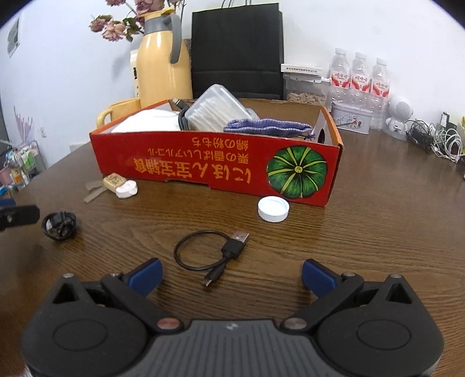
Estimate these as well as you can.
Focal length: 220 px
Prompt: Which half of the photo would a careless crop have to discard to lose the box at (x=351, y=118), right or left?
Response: right

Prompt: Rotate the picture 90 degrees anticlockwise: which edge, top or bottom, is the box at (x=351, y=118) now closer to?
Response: top

